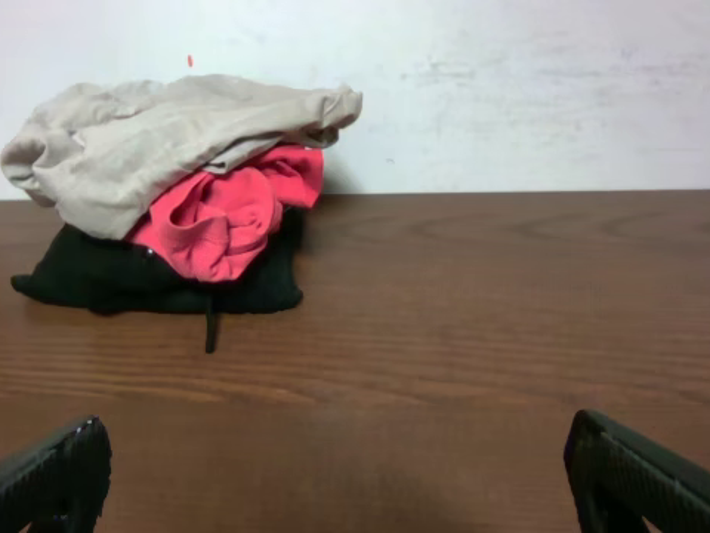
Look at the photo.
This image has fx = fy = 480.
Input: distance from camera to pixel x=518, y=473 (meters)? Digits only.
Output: 0.277
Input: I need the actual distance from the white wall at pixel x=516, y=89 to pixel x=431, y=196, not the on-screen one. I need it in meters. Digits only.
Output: 0.154
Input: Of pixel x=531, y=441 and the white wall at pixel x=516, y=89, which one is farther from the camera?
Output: white wall at pixel x=516, y=89
